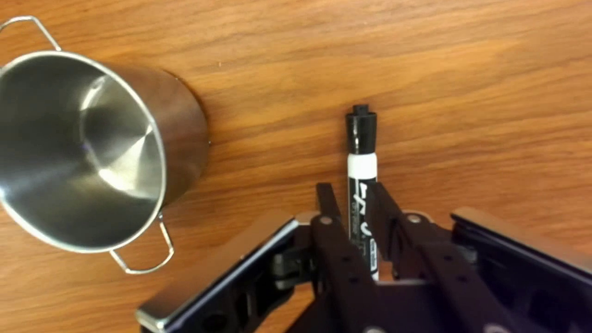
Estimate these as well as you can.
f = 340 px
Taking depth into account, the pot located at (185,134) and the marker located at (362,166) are 101 mm apart.
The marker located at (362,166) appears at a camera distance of 198 mm.
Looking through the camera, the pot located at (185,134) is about 180 mm away.
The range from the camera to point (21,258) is 271 mm.
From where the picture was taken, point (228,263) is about 102 mm away.
